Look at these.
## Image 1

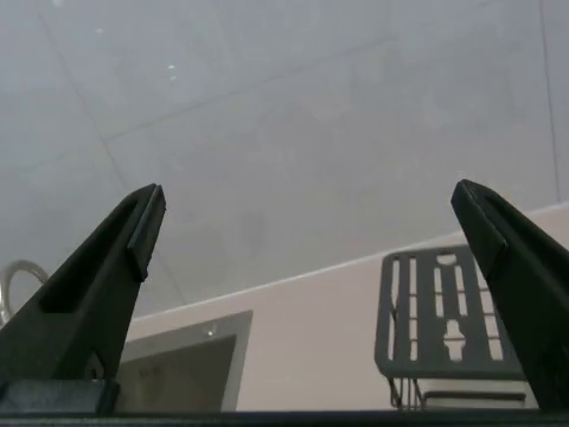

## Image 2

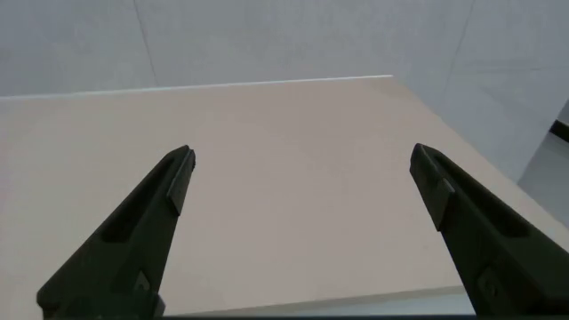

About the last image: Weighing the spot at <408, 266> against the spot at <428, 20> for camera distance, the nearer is the spot at <408, 266>.
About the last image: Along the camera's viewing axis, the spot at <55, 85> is seven hundred twenty-nine millimetres out.
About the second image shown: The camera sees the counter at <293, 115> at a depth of five hundred eighty-three millimetres.
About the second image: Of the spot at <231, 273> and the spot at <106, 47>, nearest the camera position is the spot at <231, 273>.
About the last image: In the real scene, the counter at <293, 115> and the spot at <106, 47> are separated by five hundred millimetres, point to point.
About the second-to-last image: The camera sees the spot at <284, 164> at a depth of six hundred three millimetres.
